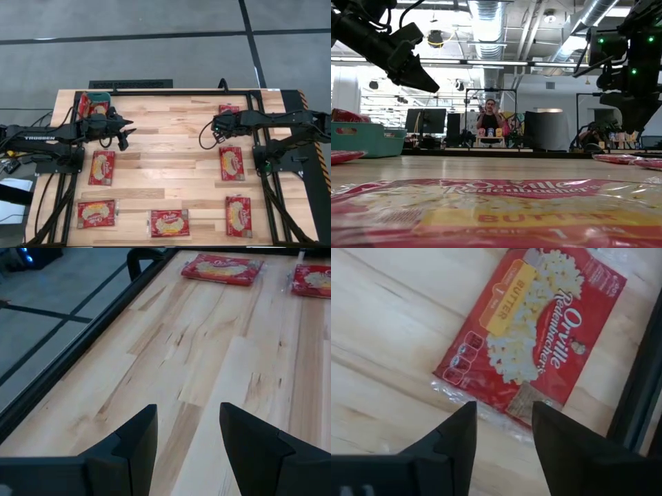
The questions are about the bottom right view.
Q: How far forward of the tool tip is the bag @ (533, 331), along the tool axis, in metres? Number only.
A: 0.075
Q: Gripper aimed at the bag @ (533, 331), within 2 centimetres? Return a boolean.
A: False
